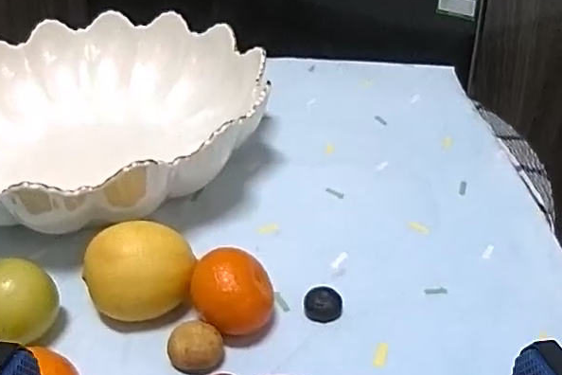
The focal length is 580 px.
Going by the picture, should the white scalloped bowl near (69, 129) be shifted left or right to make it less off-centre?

Right.

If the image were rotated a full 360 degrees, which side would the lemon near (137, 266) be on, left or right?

Left.

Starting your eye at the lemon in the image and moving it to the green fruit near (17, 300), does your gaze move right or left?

Left.

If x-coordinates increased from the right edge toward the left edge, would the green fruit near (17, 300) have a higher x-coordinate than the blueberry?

Yes.

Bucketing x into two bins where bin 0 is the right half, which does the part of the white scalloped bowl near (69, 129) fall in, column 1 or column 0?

Column 1.

